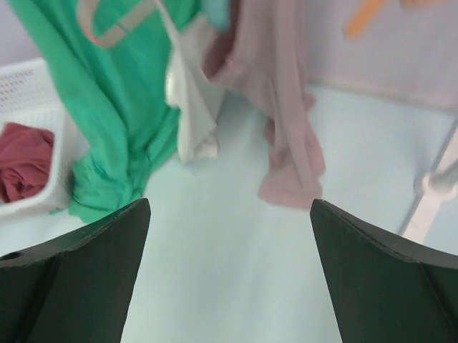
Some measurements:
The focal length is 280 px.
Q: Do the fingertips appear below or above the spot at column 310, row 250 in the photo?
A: The fingertips appear above the spot at column 310, row 250 in the photo.
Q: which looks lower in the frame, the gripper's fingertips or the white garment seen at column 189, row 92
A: In the frame, the gripper's fingertips appear lower than the white garment seen at column 189, row 92.
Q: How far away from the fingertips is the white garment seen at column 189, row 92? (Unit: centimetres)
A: About 26.0 cm from the white garment seen at column 189, row 92.
